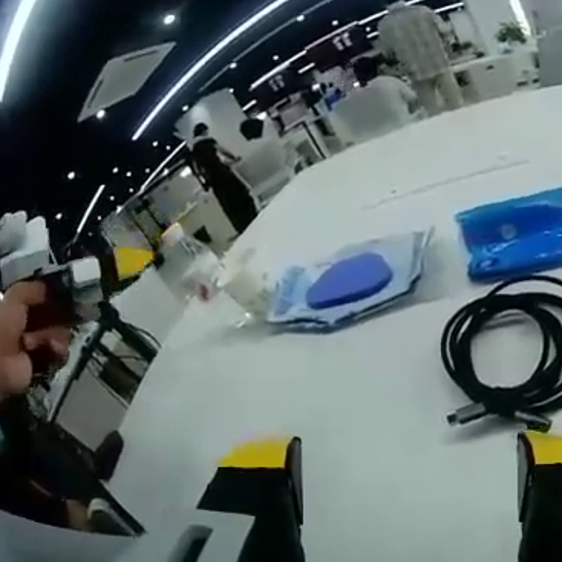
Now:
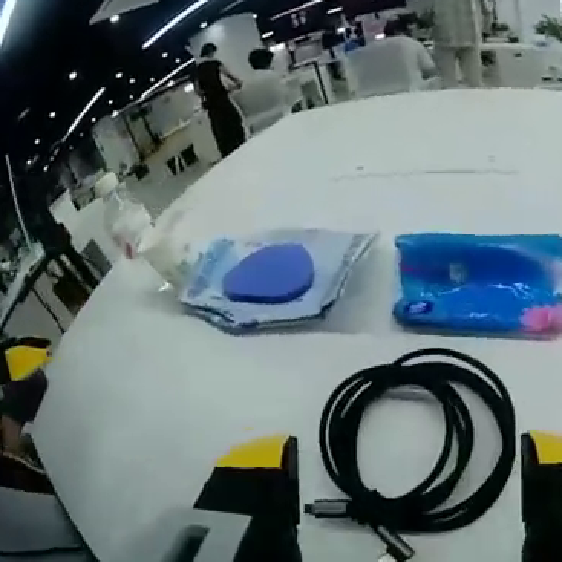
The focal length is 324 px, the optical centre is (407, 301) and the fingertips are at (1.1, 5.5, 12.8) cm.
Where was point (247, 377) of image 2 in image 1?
[356, 356]
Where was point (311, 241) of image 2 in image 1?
[377, 246]
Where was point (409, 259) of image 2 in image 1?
[471, 229]
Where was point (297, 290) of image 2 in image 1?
[381, 281]
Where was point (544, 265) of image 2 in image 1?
out of view
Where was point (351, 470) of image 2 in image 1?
[475, 379]
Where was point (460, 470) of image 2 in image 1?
out of view
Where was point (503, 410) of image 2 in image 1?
out of view
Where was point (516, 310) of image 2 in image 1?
[560, 245]
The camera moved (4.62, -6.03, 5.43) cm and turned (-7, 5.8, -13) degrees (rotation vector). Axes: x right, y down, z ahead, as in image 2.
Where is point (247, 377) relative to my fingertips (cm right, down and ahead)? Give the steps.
In image 1: (356, 356)
Lens distortion: too large to triangulate
Depth ≈ 22.9 cm
Right of the camera ≈ -12.6 cm
Down from the camera ≈ 6.0 cm
Offset = (right, down, depth) - fingertips = (-12.6, 6.0, 22.9) - (1.1, 5.5, 12.8) = (-13.7, 0.5, 10.1) cm
Between the fingers? no
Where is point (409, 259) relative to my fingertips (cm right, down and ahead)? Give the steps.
In image 1: (471, 229)
Lens distortion: small
With the camera's turn undone = (471, 229) rotated by (7, -5.8, 13) degrees = (458, 201)
Disparity in y = 201 - 259 = -58 px
Pixels from centre = 201 - 301 = -100 px
Depth = (focal length · move down - pixels from centre · move ahead) / disparity = (324 · (-6.03) - (-100) · 5.43) / (-58) = (-1953.72 - (-543)) / (-58) = -1410.72 / (-58) = 24.3 cm
Right of the camera = (x - centre x) · depth / focal length = (409 - 407) · 24.3 / 324 = 0.1 cm
Down from the camera = (y - centre y) · depth / focal length = (259 - 301) · 24.3 / 324 = -3.1 cm
Offset = (right, down, depth) - fingertips = (0.1, -3.1, 24.3) - (1.1, 5.5, 12.8) = (-1.0, -8.6, 11.5) cm
Between the fingers? no
